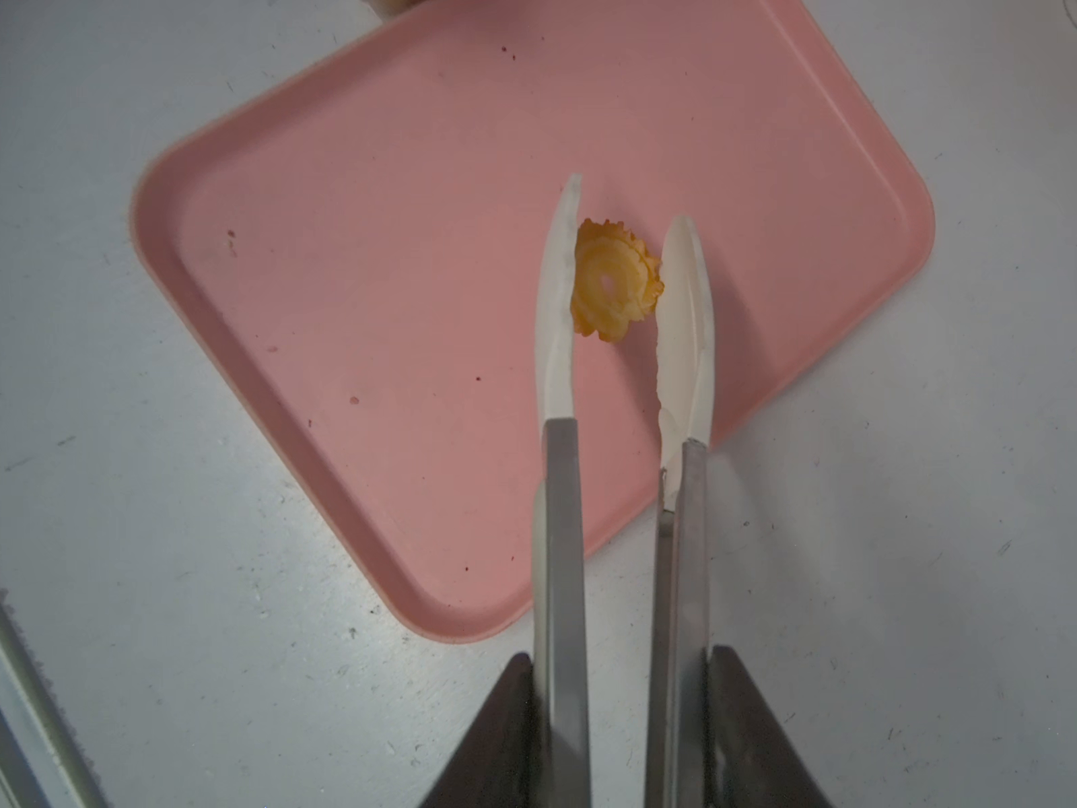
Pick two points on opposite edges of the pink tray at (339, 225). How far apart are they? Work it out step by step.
Actual size ≈ 32.5 cm
Opposite edges: (268, 437), (825, 39)
Size in the image = √((825 − 268)² + (437 − 39)²) = 685 px
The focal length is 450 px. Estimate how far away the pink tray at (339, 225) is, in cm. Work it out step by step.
Distance = focal length × actual size / size in the image = 450 × 32.5 / 685 = 21.4 cm
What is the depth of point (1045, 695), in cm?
22.7
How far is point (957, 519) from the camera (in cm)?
23.1
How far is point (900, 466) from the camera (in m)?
0.229
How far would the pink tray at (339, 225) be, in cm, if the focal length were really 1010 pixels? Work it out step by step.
Distance = focal length × actual size / size in the image = 1010 × 32.5 / 685 = 47.9 cm
